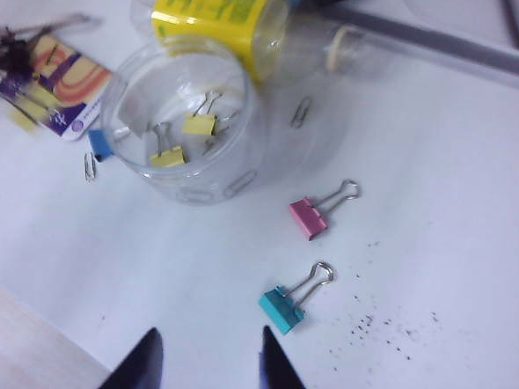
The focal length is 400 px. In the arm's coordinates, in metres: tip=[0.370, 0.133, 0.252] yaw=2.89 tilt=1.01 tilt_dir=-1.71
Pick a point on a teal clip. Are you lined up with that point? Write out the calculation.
Teal clip: at (284, 311)
Going straight down, the gripper lands at: (290, 356)
Gap right in the picture ≈ -0.001 m
Gap up in the picture ≈ 0.024 m
Picture right, in the arm's axes = (cos(yaw), sin(yaw)) = (cos(2.89), sin(2.89)) = (-0.969, 0.249)
Picture up, in the arm's axes = (-sin(yaw), cos(yaw)) = (-0.249, -0.969)
Move = gap right * picture right + gap up * picture up = -0.001 * (-0.969, 0.249) + 0.024 * (-0.249, -0.969) = (-0.005, -0.024) m
Goal = tip + move = (0.370, 0.133) + (-0.005, -0.024) = (0.365, 0.109) m
Distance to move = sqrt((-0.005)^2 + (-0.024)^2) = 0.025 m
Lined up (within 0.02 m)? 0.025 >= 0.02, so no
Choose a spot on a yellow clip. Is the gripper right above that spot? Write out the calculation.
Yellow clip: at (196, 124)
Going straight down, the gripper lands at: (290, 356)
Gap right in the picture ≈ -0.064 m
Gap up in the picture ≈ 0.158 m
Picture right, in the arm's axes = (cos(yaw), sin(yaw)) = (cos(2.89), sin(2.89)) = (-0.969, 0.249)
Picture up, in the arm's axes = (-sin(yaw), cos(yaw)) = (-0.249, -0.969)
Move = gap right * picture right + gap up * picture up = -0.064 * (-0.969, 0.249) + 0.158 * (-0.249, -0.969) = (0.023, -0.169) m
Goal = tip + move = (0.370, 0.133) + (0.023, -0.169) = (0.393, -0.036) m
Distance to move = sqrt(0.023^2 + (-0.169)^2) = 0.171 m
Lined up (within 0.02 m)? 0.171 >= 0.02, so no
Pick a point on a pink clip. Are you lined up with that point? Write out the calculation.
Pink clip: at (305, 213)
Going straight down, the gripper lands at: (290, 356)
Gap right in the picture ≈ 0.014 m
Gap up in the picture ≈ 0.086 m
Picture right, in the arm's axes = (cos(yaw), sin(yaw)) = (cos(2.89), sin(2.89)) = (-0.969, 0.249)
Picture up, in the arm's axes = (-sin(yaw), cos(yaw)) = (-0.249, -0.969)
Move = gap right * picture right + gap up * picture up = 0.014 * (-0.969, 0.249) + 0.086 * (-0.249, -0.969) = (-0.035, -0.080) m
Goal = tip + move = (0.370, 0.133) + (-0.035, -0.080) = (0.335, 0.053) m
Distance to move = sqrt((-0.035)^2 + (-0.080)^2) = 0.087 m
Lined up (within 0.02 m)? 0.087 >= 0.02, so no
